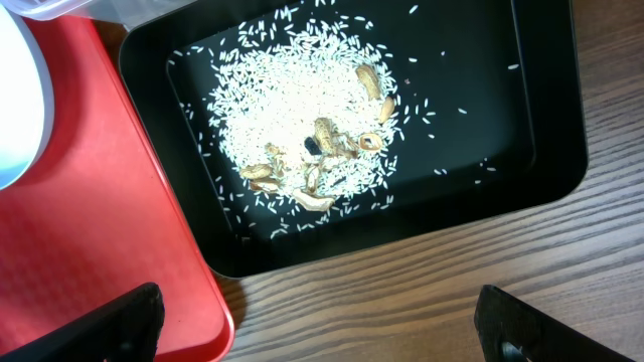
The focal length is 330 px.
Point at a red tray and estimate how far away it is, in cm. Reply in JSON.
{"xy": [97, 239], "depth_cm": 29.6}
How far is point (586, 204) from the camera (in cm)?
24.6
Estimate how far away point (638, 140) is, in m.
0.230
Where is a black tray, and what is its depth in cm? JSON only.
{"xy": [517, 135], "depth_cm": 23.6}
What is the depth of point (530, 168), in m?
0.241
